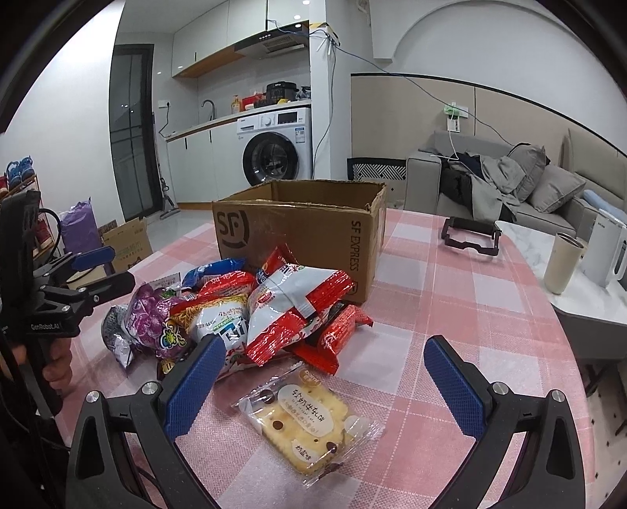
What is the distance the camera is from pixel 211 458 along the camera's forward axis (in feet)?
0.45

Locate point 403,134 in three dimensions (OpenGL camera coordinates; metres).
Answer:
(0.826, 1.431, -2.120)

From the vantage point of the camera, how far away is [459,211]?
1.45 m

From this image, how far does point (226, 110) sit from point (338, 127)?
1507 millimetres

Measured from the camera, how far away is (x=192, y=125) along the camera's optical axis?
245.9cm

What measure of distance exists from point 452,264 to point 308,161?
6.629ft

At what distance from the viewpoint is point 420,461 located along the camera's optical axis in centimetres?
13.3

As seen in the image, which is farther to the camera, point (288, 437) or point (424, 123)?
point (424, 123)

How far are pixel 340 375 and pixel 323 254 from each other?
13.6cm

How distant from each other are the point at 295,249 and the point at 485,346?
0.26 m

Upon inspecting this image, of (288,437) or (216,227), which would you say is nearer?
(288,437)

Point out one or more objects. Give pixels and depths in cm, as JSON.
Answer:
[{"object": "cracker packet", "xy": [306, 419], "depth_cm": 16.2}, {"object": "cardboard box", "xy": [310, 231], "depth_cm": 26.8}]

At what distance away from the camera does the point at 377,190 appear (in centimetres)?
38.6

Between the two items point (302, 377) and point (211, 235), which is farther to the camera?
point (211, 235)

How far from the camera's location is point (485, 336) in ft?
0.79

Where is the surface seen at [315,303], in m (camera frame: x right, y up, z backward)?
(-0.007, -0.025, -0.188)

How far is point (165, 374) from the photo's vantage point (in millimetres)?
198

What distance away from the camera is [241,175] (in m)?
2.21
